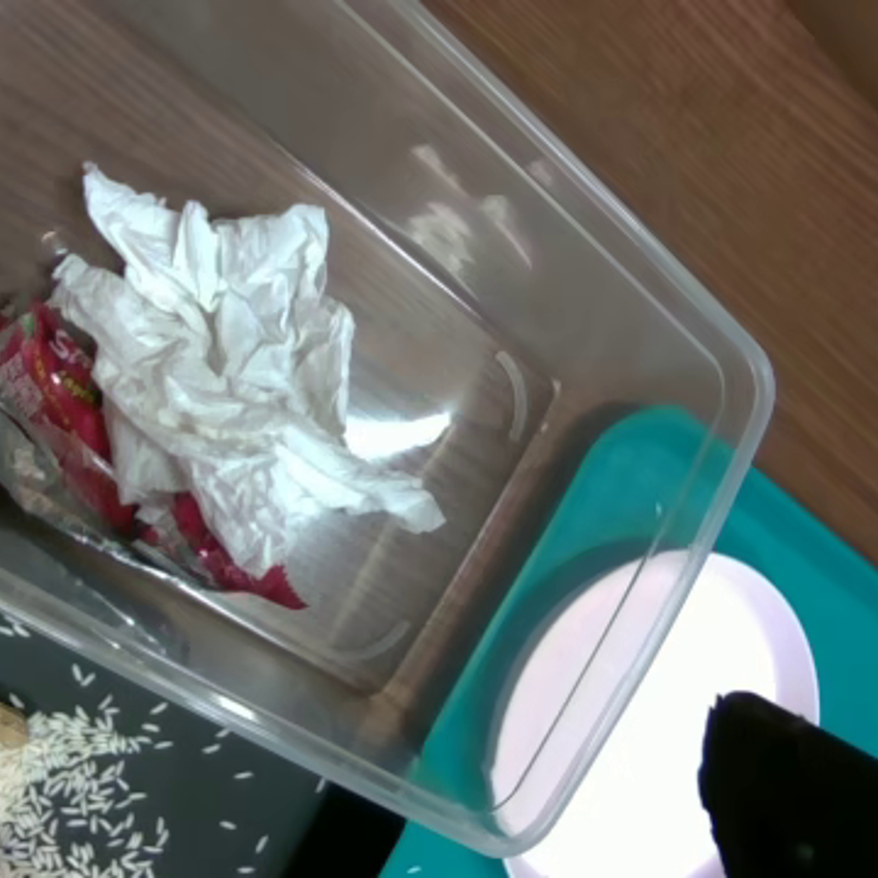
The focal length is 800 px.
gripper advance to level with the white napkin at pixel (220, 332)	0.185 m
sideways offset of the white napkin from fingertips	left: 0.036 m
